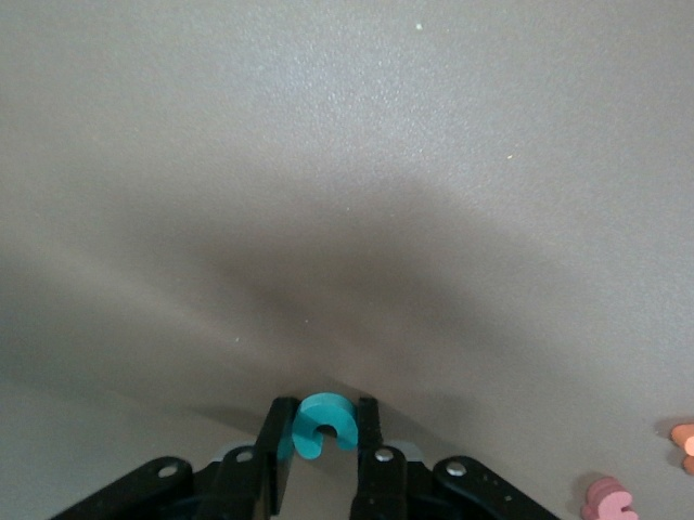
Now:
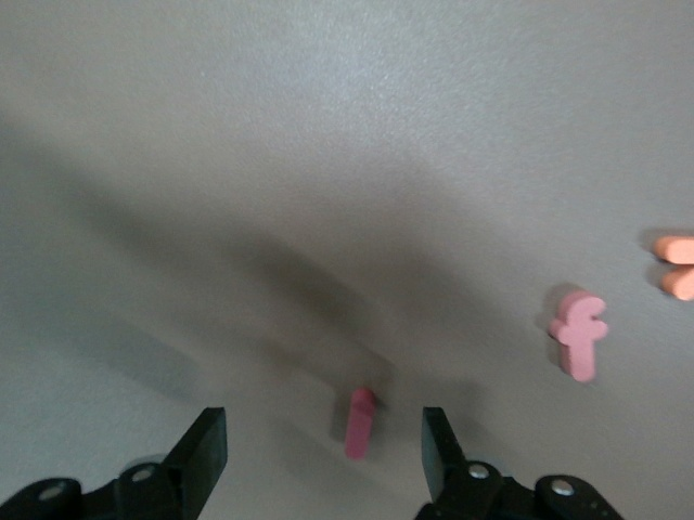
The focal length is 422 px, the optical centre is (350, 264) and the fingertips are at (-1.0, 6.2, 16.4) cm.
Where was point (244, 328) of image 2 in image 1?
out of view
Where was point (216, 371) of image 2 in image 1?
out of view
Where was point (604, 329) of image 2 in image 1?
[634, 518]
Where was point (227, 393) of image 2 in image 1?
out of view
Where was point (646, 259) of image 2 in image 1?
[667, 445]
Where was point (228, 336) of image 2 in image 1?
out of view
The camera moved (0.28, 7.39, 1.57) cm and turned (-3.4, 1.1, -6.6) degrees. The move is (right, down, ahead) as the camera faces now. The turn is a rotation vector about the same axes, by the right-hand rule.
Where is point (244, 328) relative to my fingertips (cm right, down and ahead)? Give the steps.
In image 1: out of view, so can't triangulate
Depth ≈ 15.9 cm
Right of the camera = (x - centre x) * depth / focal length = (244 - 350) * 15.9 / 422 = -4.0 cm
Down from the camera = (y - centre y) * depth / focal length = (328 - 264) * 15.9 / 422 = 2.4 cm
From the fingertips = (right, down, depth) - fingertips = (-4.0, 2.4, 15.9) - (-1.0, 6.2, 16.4) = (-3.0, -3.8, -0.5) cm
Would the fingertips close on that exact spot? no
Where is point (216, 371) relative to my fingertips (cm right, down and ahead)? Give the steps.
In image 1: out of view, so can't triangulate
Depth ≈ 16.5 cm
Right of the camera = (x - centre x) * depth / focal length = (216 - 350) * 16.5 / 422 = -5.2 cm
Down from the camera = (y - centre y) * depth / focal length = (371 - 264) * 16.5 / 422 = 4.2 cm
From the fingertips = (right, down, depth) - fingertips = (-5.2, 4.2, 16.5) - (-1.0, 6.2, 16.4) = (-4.2, -2.0, 0.1) cm
Would the fingertips close on that exact spot? no
